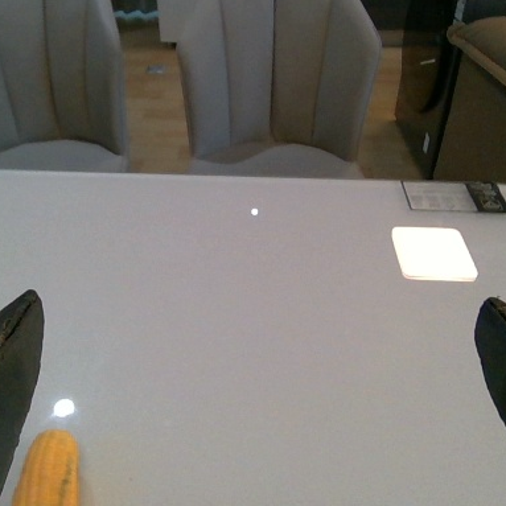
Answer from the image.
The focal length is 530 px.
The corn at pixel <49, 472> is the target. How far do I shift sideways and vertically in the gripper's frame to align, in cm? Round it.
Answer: 13 cm left / 29 cm down
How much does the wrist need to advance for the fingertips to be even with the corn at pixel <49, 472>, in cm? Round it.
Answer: 15 cm
